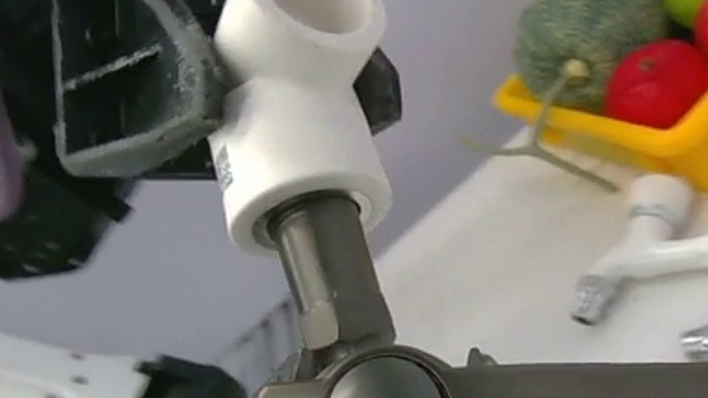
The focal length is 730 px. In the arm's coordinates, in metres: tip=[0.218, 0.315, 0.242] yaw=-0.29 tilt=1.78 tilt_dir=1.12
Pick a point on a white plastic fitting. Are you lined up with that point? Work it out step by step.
White plastic fitting: at (290, 43)
Where the gripper would land if it went straight down: (397, 370)
Gap right in the picture ≈ 0.014 m (as if seen from straight overhead; perspective puts the point's pixel left of the landing spot)
Gap up in the picture ≈ 0.042 m
Picture right, in the arm's axes = (cos(yaw), sin(yaw)) = (cos(-0.29), sin(-0.29)) = (0.958, -0.286)
Picture up, in the arm's axes = (-sin(yaw), cos(yaw)) = (0.286, 0.958)
Move = gap right × picture right + gap up × picture up = 0.014 × (0.958, -0.286) + 0.042 × (0.286, 0.958) = (0.025, 0.036) m
New position = tip + move = (0.218, 0.315) + (0.025, 0.036) = (0.243, 0.351) m
Distance to move = √(0.025² + 0.036²) = 0.044 m
Lined up (within 0.02 m)? 0.044 ≥ 0.02, so no
